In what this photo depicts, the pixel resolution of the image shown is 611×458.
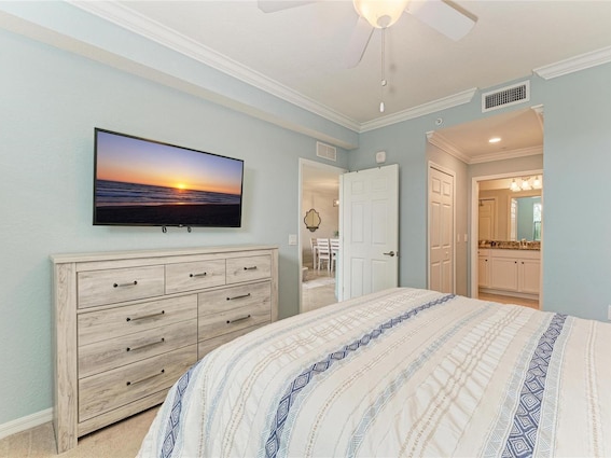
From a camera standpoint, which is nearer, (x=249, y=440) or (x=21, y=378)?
(x=249, y=440)

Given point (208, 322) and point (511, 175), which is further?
point (511, 175)

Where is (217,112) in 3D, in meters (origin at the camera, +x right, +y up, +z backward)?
(-0.81, 1.08, -2.70)

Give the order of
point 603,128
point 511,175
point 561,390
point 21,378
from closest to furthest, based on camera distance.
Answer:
point 561,390
point 21,378
point 603,128
point 511,175

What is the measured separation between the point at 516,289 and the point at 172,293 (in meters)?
5.45

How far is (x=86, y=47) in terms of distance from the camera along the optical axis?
1914 millimetres

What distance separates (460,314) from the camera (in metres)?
1.57

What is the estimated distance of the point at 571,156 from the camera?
244 cm

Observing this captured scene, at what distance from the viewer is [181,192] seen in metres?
2.41

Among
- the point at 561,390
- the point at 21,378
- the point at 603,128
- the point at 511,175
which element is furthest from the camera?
the point at 511,175

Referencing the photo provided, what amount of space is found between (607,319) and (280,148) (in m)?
3.36

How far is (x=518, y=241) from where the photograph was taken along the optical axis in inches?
211

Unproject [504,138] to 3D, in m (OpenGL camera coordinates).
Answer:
(2.58, 1.17, -3.63)

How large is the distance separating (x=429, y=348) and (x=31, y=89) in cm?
263

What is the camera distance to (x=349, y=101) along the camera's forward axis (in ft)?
10.6

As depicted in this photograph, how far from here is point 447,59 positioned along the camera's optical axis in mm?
2393

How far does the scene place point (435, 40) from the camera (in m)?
2.13

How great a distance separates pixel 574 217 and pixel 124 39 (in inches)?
149

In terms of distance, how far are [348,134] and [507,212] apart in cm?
410

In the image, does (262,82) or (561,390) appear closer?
(561,390)

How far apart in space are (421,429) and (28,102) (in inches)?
102

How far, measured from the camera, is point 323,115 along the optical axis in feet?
11.3

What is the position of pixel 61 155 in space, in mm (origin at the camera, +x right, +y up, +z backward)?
(-1575, 475, -1936)
